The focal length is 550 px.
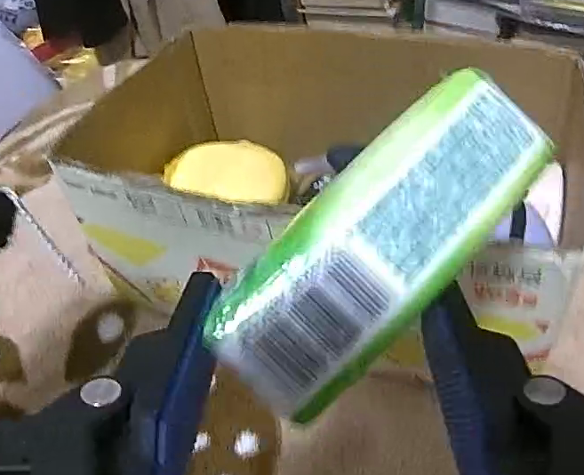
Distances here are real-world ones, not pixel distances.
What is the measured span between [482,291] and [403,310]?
0.363 feet

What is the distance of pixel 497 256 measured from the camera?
178mm

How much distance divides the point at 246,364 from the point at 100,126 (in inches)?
8.72

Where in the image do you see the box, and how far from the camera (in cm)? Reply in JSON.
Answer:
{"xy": [146, 116], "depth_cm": 31.5}

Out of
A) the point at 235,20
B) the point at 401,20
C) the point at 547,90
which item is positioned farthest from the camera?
the point at 235,20

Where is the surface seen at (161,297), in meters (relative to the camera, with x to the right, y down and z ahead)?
(-0.072, 0.034, 0.299)

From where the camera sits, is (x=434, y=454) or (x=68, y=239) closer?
(x=434, y=454)

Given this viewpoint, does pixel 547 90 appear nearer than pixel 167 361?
No

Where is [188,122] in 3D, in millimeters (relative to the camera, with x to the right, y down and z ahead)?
(-70, -75, 356)

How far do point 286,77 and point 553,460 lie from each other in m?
0.300

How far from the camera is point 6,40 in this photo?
1.109 metres

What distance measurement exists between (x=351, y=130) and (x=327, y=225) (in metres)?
0.250

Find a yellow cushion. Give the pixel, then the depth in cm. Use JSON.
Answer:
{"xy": [228, 169], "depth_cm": 32.7}

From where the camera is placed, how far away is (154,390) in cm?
8.5

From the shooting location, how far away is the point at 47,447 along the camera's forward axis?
0.070m

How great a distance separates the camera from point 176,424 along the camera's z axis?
0.082 meters

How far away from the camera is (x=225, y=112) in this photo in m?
0.370

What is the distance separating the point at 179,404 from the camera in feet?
0.278

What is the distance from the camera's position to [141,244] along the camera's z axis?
0.861 ft
